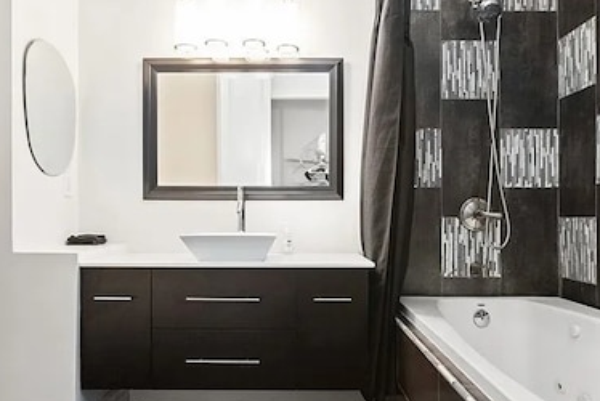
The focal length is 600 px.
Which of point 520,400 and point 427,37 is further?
point 427,37

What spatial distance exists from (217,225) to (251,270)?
0.59 metres

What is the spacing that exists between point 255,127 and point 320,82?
0.40 m

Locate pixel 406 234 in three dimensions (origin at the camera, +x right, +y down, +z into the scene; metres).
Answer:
(0.46, 0.15, 2.56)

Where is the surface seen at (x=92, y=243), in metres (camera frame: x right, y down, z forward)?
(-0.96, 0.20, 2.79)

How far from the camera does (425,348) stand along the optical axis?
188cm

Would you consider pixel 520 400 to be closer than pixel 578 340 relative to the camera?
Yes

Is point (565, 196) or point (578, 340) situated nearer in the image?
point (578, 340)

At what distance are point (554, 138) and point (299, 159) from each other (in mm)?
1229

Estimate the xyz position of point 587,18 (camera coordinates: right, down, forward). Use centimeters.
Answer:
(122, -77, 251)

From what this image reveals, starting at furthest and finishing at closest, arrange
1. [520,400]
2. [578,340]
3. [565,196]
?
[565,196]
[578,340]
[520,400]

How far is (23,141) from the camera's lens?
2.52 m

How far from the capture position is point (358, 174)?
9.94ft

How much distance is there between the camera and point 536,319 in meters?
2.57

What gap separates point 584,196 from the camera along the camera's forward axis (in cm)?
254

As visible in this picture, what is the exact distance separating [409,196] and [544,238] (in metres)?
0.75

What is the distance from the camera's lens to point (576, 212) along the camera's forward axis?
261 centimetres

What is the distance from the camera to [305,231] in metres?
3.04

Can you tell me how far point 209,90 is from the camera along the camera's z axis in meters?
3.07

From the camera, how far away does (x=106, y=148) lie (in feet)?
10.0

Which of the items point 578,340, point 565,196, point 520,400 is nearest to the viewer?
point 520,400

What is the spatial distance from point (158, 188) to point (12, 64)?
901 millimetres

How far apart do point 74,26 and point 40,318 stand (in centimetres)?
147
